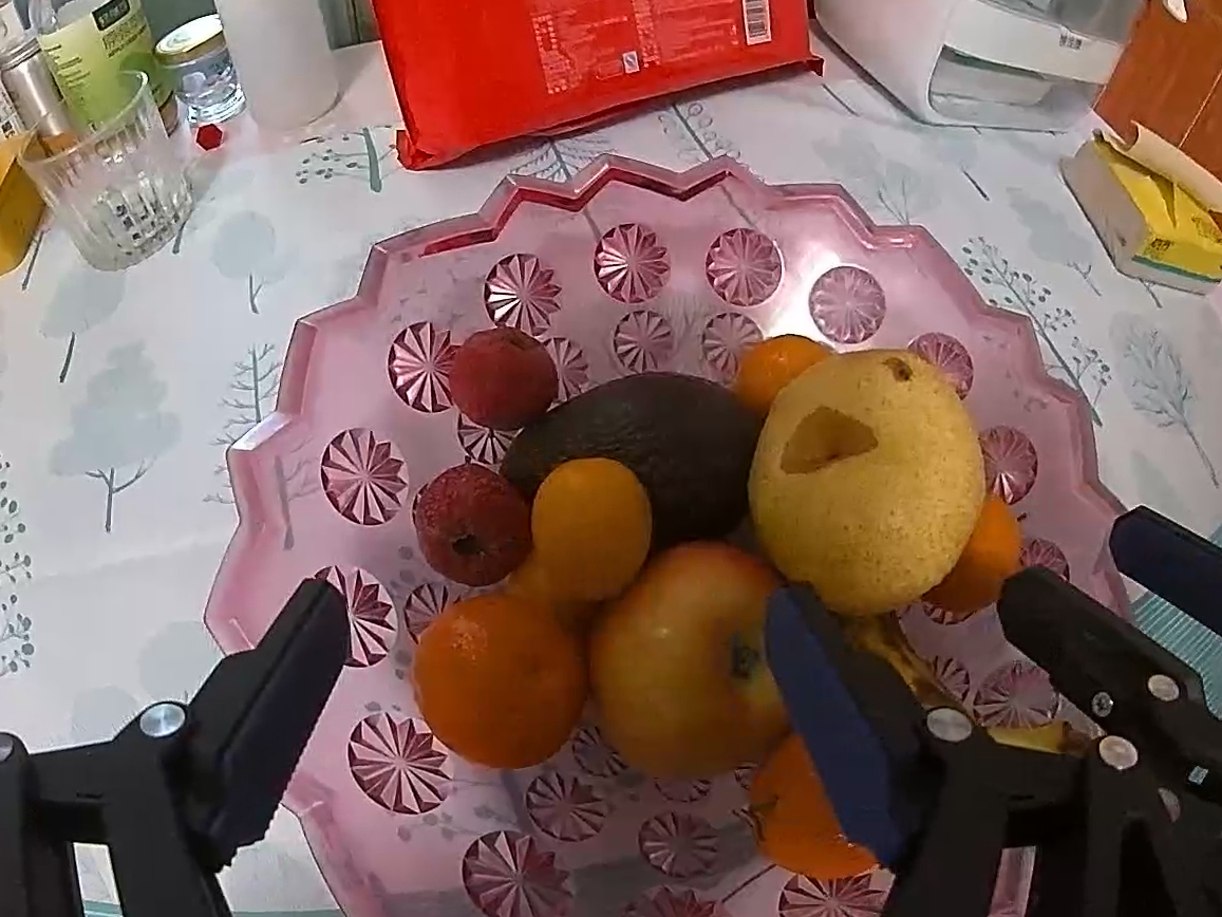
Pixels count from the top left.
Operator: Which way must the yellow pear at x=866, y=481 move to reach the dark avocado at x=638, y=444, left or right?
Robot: left
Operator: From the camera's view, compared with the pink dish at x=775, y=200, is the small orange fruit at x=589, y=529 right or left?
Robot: left
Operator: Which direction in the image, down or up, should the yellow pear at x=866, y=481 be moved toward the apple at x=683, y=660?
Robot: down
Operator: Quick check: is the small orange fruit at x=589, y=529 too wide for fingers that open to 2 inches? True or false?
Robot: false
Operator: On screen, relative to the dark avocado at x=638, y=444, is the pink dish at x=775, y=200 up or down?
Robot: up
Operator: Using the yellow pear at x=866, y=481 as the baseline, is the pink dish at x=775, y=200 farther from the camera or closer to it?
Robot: farther
